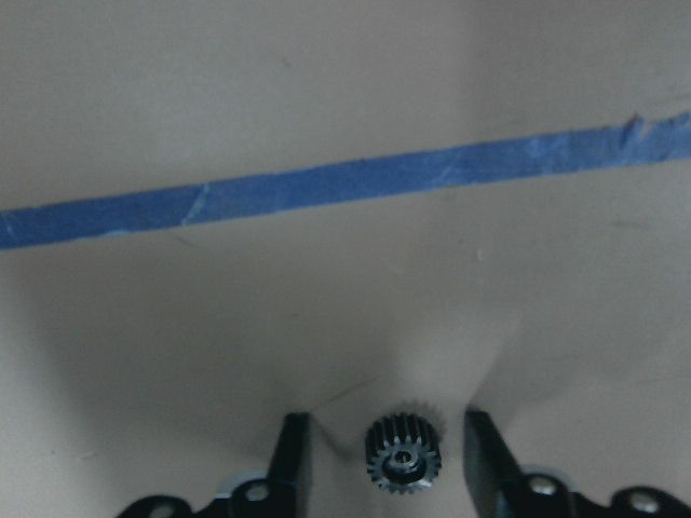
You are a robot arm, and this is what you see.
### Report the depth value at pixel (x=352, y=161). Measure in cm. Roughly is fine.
about 12 centimetres

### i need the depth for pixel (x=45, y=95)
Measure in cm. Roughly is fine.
about 11 centimetres

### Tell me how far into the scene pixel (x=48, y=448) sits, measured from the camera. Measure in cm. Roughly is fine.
about 15 centimetres

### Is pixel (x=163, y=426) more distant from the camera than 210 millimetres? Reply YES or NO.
NO

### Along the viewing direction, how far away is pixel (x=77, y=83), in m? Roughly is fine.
about 0.11 metres

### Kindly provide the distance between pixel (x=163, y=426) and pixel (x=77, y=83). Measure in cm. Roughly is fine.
about 10 centimetres

